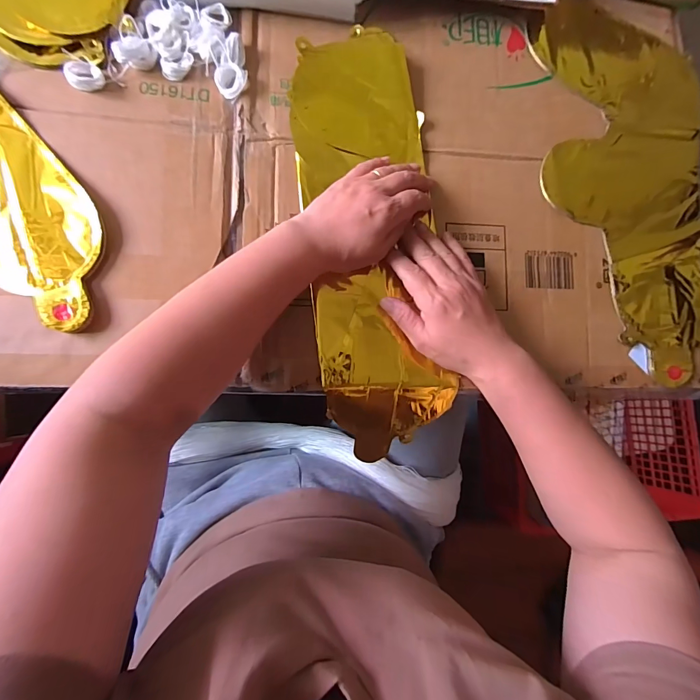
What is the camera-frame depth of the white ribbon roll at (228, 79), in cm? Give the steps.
Edge pixels: (230, 62), (230, 100)
Physical size parallel to the image plane ≈ 3.7 cm
Apparent size = 100 - 62 = 38 px
Focal length ≈ 370 px
Distance = focal length * physical size / apparent size = 370 * 3.7 / 38 = 36.0 cm
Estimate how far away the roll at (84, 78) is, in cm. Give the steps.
Edge pixels: (62, 70), (107, 83)
Physical size parallel to the image plane ≈ 4.2 cm
Apparent size = sqrt((107 - 62)^2 + (83 - 70)^2) = 47 px
Distance = focal length * physical size / apparent size = 370 * 4.2 / 47 = 33.1 cm
